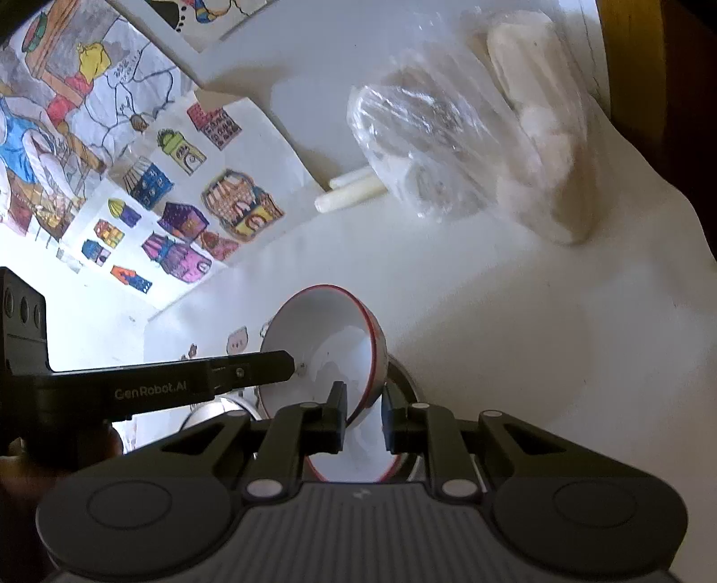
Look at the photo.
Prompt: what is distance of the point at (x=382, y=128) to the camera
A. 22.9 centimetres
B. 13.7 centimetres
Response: A. 22.9 centimetres

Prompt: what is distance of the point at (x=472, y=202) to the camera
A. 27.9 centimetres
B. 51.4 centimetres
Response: A. 27.9 centimetres

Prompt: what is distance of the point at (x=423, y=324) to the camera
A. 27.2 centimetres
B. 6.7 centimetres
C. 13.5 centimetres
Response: A. 27.2 centimetres

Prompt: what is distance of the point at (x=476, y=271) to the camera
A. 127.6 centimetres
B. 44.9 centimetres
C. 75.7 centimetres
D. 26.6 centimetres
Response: D. 26.6 centimetres

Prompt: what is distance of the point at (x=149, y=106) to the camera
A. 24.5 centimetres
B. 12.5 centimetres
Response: A. 24.5 centimetres

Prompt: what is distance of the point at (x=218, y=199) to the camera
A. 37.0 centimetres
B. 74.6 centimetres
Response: A. 37.0 centimetres

